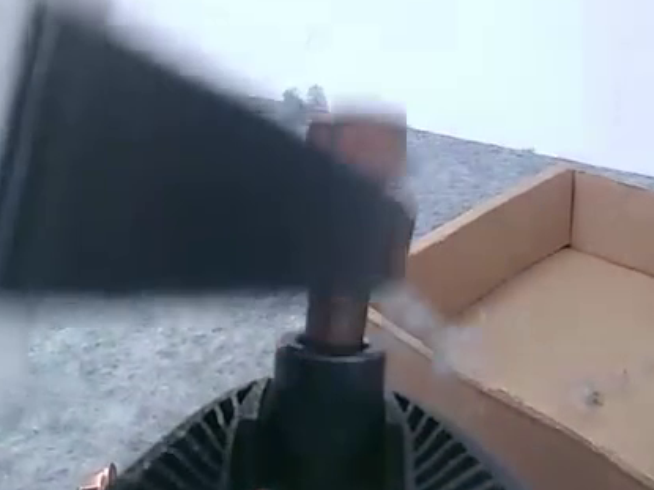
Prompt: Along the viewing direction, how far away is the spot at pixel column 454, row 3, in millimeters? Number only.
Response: 457

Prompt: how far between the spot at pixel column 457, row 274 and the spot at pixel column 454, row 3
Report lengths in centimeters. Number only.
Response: 25.1

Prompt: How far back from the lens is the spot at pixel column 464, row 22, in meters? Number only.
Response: 0.458

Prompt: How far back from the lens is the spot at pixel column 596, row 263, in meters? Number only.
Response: 0.322

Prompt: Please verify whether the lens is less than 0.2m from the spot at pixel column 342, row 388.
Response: Yep

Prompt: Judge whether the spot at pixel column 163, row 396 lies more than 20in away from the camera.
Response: Nope

